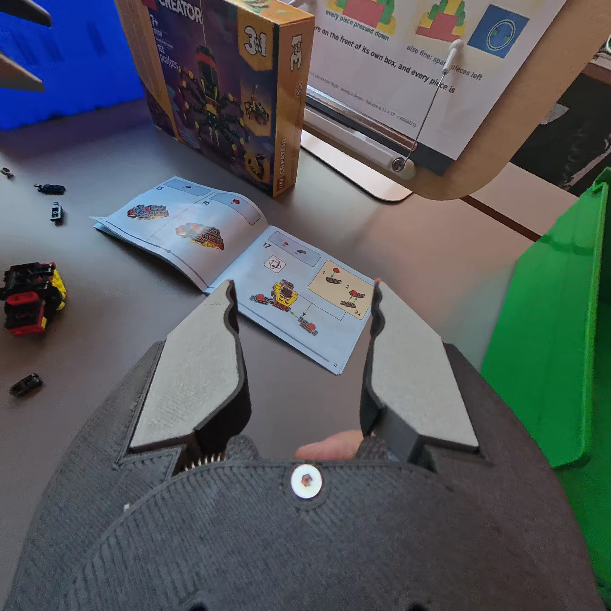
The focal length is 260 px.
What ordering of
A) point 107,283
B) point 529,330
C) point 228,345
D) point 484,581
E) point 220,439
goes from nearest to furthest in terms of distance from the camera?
point 484,581 → point 220,439 → point 228,345 → point 529,330 → point 107,283

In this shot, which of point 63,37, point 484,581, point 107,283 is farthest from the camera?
point 63,37

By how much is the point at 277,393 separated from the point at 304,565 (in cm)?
15.1

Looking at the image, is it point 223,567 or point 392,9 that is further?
point 392,9

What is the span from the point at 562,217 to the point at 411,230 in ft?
0.46

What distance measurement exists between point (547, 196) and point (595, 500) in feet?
1.32

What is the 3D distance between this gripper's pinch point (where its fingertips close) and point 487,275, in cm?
24.0

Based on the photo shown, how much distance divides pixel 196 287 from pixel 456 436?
8.40 inches

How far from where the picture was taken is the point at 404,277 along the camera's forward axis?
0.26m

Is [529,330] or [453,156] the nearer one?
[529,330]

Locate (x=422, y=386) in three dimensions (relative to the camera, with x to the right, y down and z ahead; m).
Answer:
(0.034, 0.023, 0.074)

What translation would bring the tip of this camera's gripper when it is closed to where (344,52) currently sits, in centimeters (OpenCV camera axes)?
(3.7, -22.4, 8.9)

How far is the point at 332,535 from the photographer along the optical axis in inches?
1.69

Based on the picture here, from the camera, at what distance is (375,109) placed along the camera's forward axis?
0.24m

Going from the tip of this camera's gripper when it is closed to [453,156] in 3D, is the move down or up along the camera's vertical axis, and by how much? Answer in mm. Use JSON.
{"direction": "up", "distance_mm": 120}

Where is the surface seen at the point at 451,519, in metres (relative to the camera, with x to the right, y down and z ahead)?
(0.026, 0.038, 0.045)

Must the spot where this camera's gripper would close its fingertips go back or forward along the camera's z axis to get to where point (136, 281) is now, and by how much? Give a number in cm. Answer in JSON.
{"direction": "forward", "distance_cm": 6.5}

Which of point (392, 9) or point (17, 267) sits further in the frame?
point (392, 9)

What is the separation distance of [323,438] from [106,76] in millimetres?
475

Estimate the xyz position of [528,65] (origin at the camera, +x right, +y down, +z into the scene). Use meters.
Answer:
(0.169, -0.182, 0.195)

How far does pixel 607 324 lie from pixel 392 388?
0.35 meters

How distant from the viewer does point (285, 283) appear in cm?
23.5

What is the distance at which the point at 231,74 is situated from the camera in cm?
22.0

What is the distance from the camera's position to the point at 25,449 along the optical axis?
0.15 meters

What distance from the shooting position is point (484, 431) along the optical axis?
6.3cm

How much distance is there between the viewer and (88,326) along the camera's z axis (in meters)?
0.19

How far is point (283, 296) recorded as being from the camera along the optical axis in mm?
228
